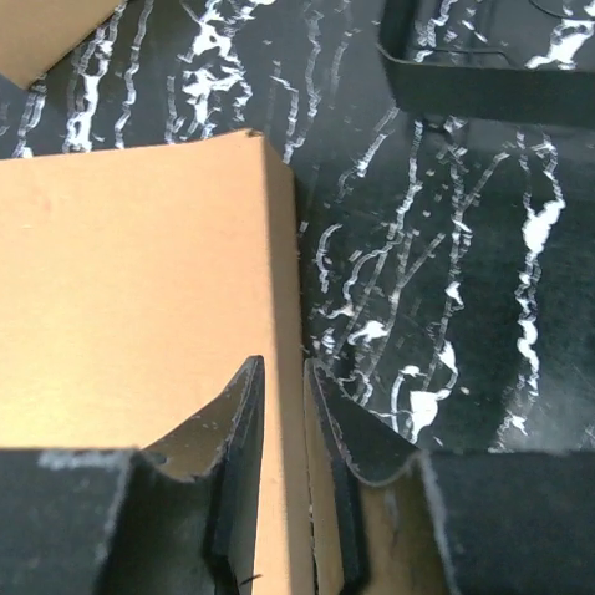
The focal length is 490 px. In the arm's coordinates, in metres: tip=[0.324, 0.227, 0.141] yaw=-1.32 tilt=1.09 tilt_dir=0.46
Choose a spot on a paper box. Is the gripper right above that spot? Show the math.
Paper box: at (77, 298)
Going straight down, the gripper lands at: (373, 377)
Error right in the picture ≈ -0.122 m
Error up in the picture ≈ 0.037 m
Picture right, in the arm's axes = (cos(yaw), sin(yaw)) = (cos(-1.32), sin(-1.32)) = (0.248, -0.969)
Picture up, in the arm's axes = (-sin(yaw), cos(yaw)) = (0.969, 0.248)
Move = error right × picture right + error up × picture up = -0.122 × (0.248, -0.969) + 0.037 × (0.969, 0.248) = (0.006, 0.127) m
Target = tip + move = (0.324, 0.227) + (0.006, 0.127) = (0.330, 0.354) m
Distance to move = √(0.006² + 0.127²) = 0.127 m
Lined up (within 0.02 m)? 0.127 ≥ 0.02, so no
